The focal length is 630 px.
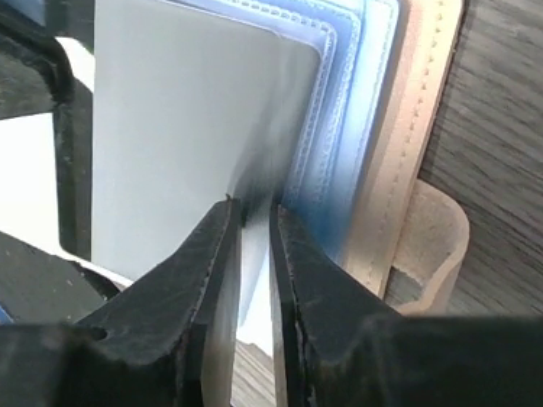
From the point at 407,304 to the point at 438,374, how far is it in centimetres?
10.6

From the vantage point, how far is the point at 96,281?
0.738 feet

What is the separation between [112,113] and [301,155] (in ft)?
0.159

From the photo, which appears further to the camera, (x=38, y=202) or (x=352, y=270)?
(x=38, y=202)

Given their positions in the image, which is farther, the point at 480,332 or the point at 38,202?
the point at 38,202

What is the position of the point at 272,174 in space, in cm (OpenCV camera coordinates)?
(0.0, -0.7, 14.4)

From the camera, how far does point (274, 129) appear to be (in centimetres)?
13.9

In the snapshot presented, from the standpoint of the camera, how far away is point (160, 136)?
0.150 metres

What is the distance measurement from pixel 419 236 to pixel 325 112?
0.033 metres

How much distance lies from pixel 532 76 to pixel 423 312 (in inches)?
2.07

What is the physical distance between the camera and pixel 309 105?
0.439ft

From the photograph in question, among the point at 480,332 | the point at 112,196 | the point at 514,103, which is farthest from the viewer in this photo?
the point at 112,196

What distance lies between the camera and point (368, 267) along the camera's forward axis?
141 millimetres

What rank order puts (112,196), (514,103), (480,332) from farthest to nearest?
(112,196)
(514,103)
(480,332)

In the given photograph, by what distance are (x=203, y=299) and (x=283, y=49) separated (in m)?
0.061

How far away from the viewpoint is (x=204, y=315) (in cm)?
8.7

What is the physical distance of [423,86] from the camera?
12.3 centimetres

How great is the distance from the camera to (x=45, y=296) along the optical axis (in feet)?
0.818

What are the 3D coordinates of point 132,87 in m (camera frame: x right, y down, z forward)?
(-0.033, -0.027, 0.146)

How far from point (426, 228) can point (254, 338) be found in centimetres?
6.0

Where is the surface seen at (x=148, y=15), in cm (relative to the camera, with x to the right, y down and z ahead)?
(-2.8, -4.2, 13.6)

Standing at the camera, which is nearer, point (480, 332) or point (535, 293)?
point (480, 332)

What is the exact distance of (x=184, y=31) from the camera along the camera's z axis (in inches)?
5.33
